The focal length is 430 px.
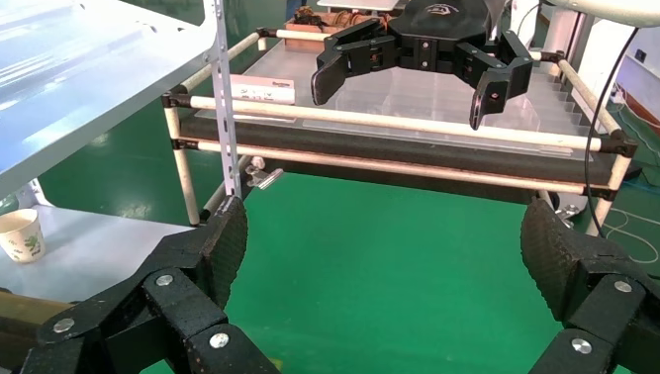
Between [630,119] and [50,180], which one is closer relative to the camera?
[50,180]

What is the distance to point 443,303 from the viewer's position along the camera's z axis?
591 millimetres

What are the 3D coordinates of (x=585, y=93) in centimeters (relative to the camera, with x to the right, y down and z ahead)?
(64.2, -23.5, 103.0)

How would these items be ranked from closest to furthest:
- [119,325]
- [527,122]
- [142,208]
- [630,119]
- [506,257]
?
[119,325]
[506,257]
[527,122]
[142,208]
[630,119]

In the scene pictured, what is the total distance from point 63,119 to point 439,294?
496 mm

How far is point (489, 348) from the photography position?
0.530m

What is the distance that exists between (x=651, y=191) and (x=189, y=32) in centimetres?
232.3

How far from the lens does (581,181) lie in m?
0.836

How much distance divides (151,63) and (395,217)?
0.442 metres

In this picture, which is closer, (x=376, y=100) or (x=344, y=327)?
(x=344, y=327)

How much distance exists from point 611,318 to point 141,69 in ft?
1.819

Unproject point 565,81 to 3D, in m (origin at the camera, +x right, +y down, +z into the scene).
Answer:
(0.697, -0.312, 1.218)

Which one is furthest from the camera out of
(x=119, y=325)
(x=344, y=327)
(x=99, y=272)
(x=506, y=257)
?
(x=99, y=272)

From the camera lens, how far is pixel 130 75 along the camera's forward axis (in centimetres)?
52.0

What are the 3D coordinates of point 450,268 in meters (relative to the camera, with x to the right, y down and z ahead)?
(0.186, 0.125, 0.648)

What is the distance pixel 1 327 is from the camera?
2.228 ft

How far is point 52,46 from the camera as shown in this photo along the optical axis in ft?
1.810

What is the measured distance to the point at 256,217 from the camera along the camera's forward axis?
2.447 feet

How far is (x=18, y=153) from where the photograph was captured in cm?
37.3

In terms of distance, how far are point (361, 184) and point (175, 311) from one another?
74.7 centimetres

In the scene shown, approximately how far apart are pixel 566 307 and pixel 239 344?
0.308 feet

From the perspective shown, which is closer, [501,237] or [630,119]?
[501,237]

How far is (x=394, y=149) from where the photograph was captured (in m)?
0.910
